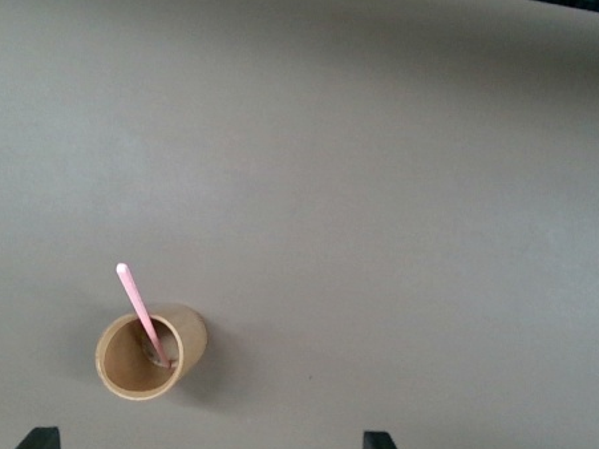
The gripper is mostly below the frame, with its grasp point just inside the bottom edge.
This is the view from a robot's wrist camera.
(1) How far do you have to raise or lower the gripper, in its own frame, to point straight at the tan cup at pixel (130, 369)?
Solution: Down 0.092 m.
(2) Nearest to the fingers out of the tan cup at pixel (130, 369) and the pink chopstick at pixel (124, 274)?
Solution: The pink chopstick.
